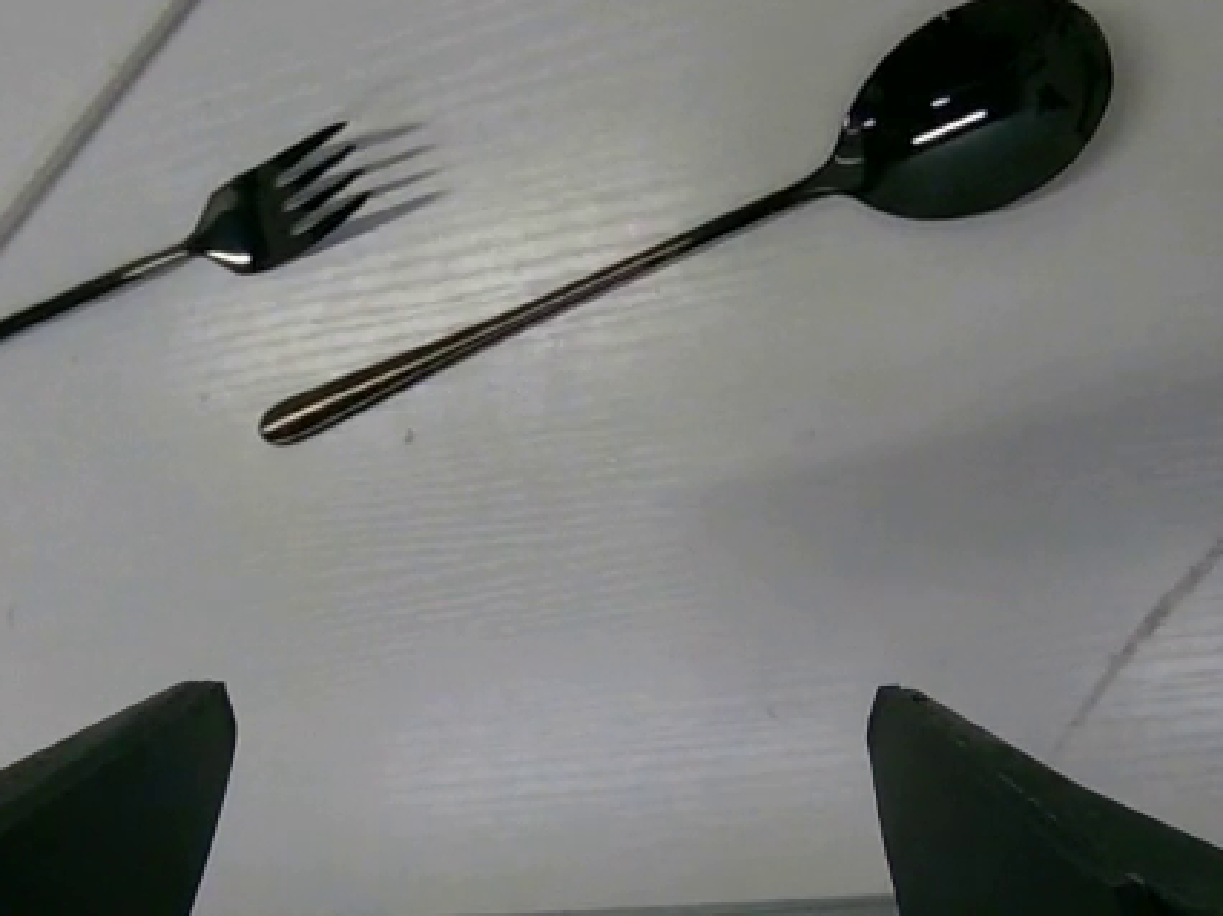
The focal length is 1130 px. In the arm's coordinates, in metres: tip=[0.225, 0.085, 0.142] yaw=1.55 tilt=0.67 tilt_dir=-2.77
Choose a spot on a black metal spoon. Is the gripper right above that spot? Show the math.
Black metal spoon: pixel (977, 110)
Going straight down, the gripper lands at: (726, 512)
Offset right in the image ≈ 0.050 m
Offset up in the image ≈ 0.086 m
Image right, in the arm's axes = (cos(yaw), sin(yaw)) = (cos(1.55), sin(1.55)) = (0.021, 1.000)
Image up, in the arm's axes = (-sin(yaw), cos(yaw)) = (-1.000, 0.021)
Move = offset right × image right + offset up × image up = 0.050 × (0.021, 1.000) + 0.086 × (-1.000, 0.021) = (-0.085, 0.052) m
Target = tip + move = (0.225, 0.085) + (-0.085, 0.052) = (0.140, 0.137) m
Length of the move = √((-0.085)² + 0.052²) = 0.100 m
Lined up (within 0.02 m)? 0.100 ≥ 0.02, so no
